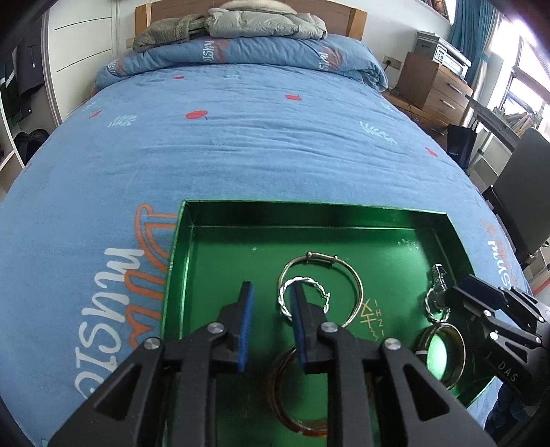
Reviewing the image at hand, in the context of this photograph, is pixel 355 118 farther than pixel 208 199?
Yes

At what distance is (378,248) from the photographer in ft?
0.644

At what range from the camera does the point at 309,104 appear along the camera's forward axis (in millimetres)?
433

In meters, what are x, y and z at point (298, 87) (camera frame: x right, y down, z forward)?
(0.079, -0.436, 0.527)

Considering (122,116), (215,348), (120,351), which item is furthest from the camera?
(122,116)

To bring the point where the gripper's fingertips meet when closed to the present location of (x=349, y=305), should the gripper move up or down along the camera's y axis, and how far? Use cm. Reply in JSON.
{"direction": "down", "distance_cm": 2.6}

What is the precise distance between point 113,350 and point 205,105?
1.457ft

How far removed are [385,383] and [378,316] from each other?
11.7 centimetres

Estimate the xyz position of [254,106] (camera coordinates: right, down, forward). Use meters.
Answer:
(-0.037, -0.258, 0.381)

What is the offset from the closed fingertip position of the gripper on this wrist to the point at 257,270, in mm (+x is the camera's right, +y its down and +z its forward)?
(-11, -3, 39)

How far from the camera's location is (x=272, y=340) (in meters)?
0.137

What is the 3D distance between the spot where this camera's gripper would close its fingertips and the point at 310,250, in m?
0.067

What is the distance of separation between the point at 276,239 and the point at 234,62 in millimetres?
952

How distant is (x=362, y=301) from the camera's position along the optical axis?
15.7 centimetres

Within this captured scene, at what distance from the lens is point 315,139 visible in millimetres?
321

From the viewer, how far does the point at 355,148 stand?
0.329 metres

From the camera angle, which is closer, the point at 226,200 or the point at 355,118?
the point at 226,200

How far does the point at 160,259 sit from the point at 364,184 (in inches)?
10.23

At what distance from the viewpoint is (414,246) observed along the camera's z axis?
8.03 inches

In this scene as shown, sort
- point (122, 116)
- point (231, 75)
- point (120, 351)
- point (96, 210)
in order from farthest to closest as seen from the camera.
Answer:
point (231, 75) → point (122, 116) → point (96, 210) → point (120, 351)

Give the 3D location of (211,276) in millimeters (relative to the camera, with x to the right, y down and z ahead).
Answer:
(-49, 36, 161)

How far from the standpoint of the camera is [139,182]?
0.709 feet

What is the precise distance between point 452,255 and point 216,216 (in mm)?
274

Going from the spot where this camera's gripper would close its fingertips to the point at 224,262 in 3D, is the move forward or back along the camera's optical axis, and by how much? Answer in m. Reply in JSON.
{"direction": "forward", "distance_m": 0.039}

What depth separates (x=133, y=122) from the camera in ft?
1.044

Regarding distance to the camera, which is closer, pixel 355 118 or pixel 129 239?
pixel 129 239

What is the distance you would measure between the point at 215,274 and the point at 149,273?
59 millimetres
